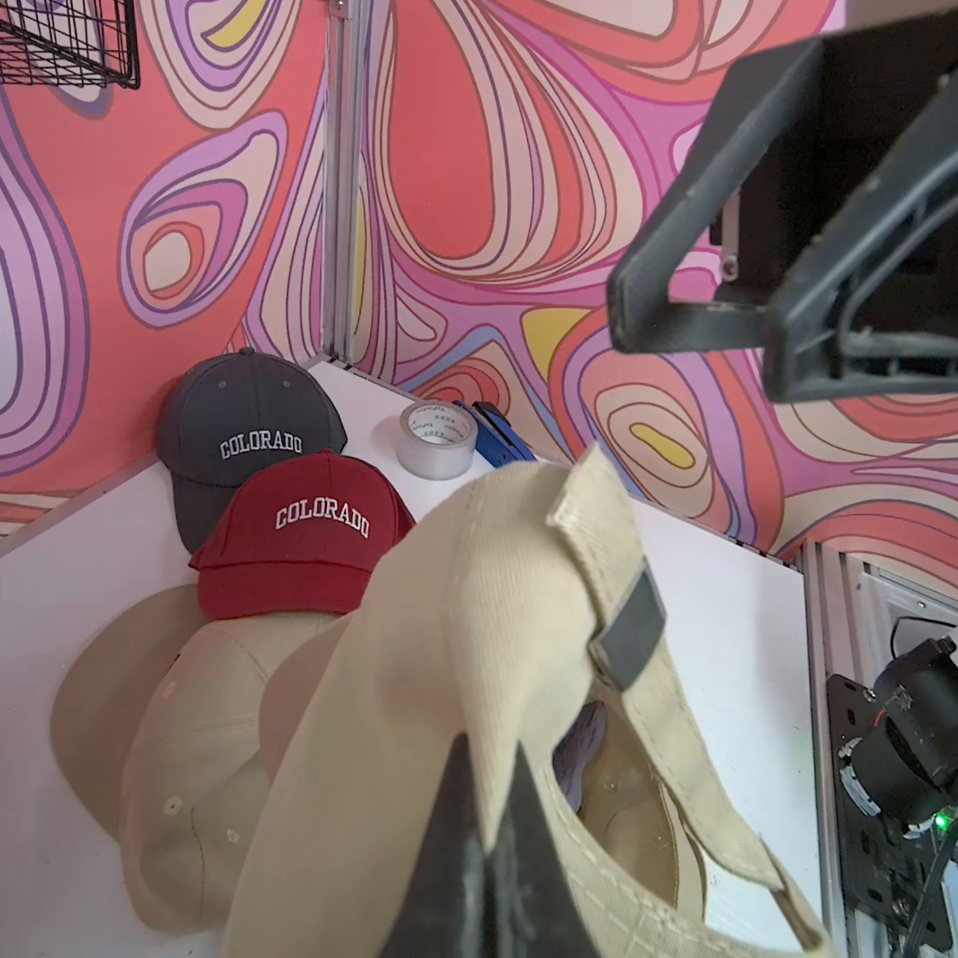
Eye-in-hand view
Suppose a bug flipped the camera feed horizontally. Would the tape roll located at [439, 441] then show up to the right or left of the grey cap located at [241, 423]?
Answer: Left.
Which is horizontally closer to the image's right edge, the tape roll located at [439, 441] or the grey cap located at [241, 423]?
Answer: The tape roll.
